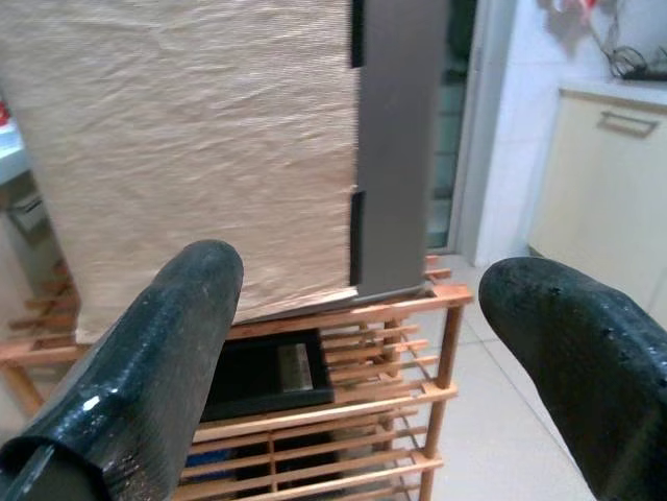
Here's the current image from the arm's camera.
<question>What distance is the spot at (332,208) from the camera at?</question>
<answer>45.3 centimeters</answer>
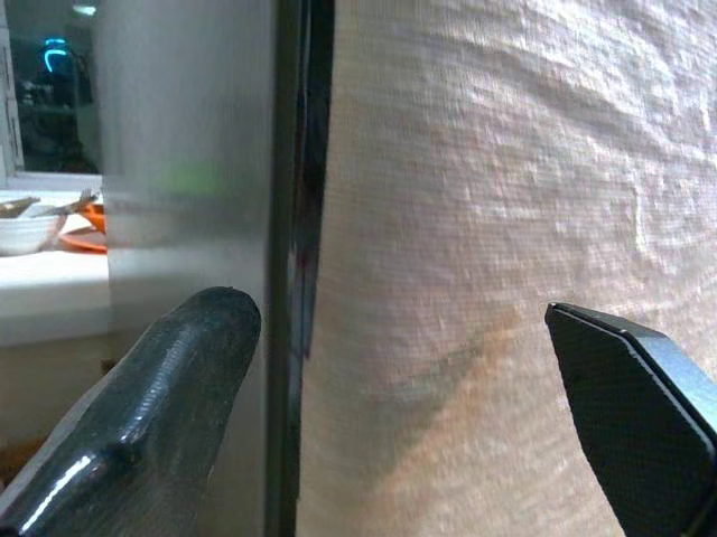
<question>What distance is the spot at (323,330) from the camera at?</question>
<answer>10.6 centimeters</answer>
